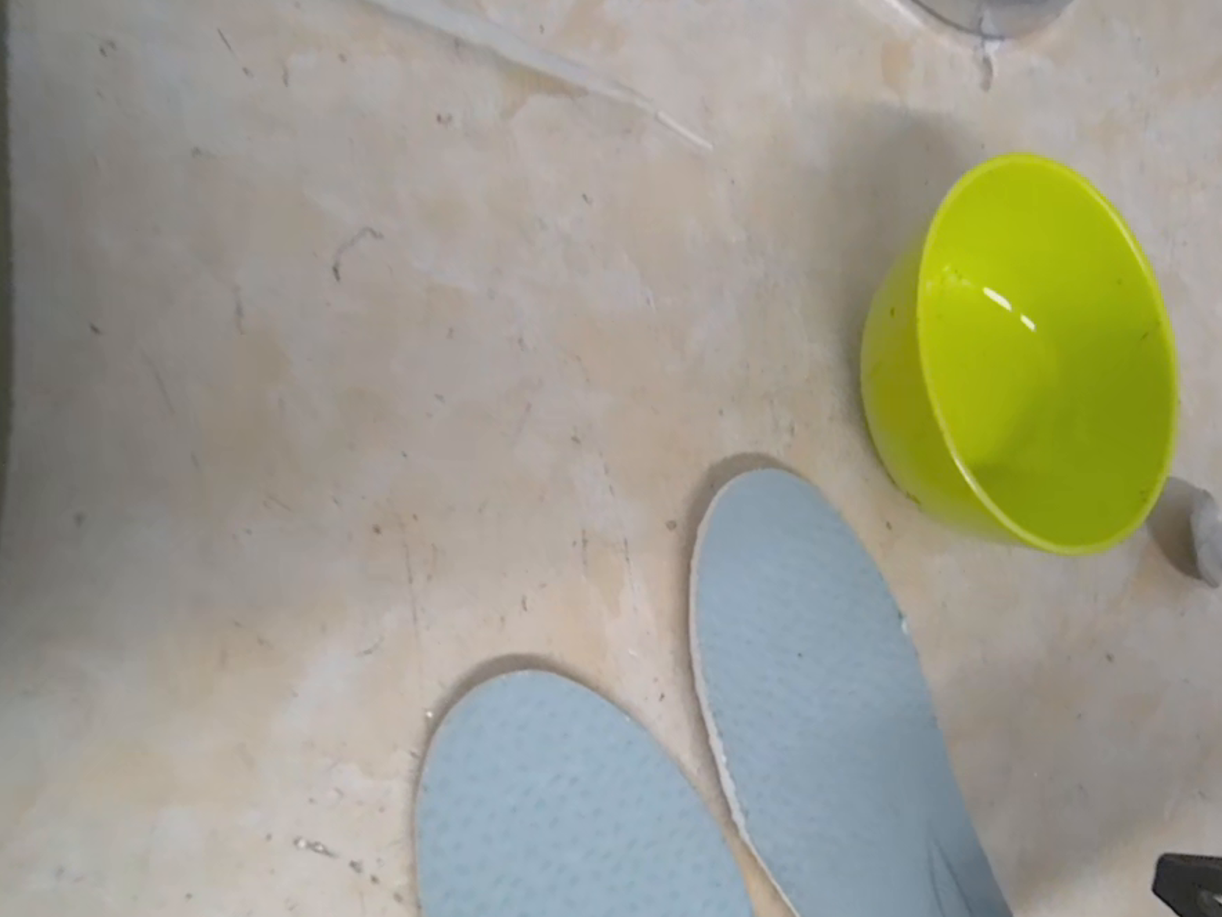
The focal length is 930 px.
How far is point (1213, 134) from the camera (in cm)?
42.3
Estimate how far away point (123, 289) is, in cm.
20.2
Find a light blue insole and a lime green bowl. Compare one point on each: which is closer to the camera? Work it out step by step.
Light blue insole: at (577, 876), depth ~ 23.8 cm
Lime green bowl: at (1019, 368), depth ~ 32.0 cm
Comparison: 23.8 < 32.0
Closer: light blue insole
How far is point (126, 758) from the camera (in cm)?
19.5
